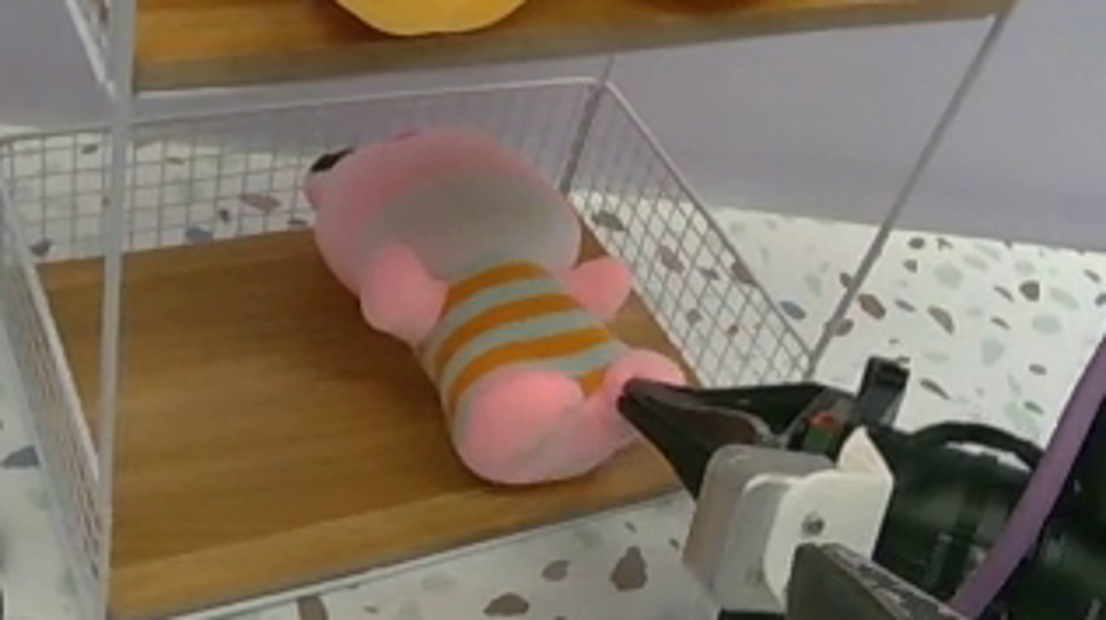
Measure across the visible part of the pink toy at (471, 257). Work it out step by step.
True size ≈ 16.1 cm
Opposite edges: (391, 142), (611, 458)
Size in pixels = sqrt((611 - 391)^2 + (458 - 142)^2) = 385 px
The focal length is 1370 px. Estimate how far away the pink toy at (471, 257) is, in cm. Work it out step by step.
Depth = focal length * true size / size in pixels = 1370 * 16.1 / 385 = 57.3 cm
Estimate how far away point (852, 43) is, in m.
0.72
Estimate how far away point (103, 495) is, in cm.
43.8
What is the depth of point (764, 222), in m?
0.76
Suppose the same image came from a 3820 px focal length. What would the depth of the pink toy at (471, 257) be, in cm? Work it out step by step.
Depth = focal length * true size / size in pixels = 3820 * 16.1 / 385 = 159.7 cm
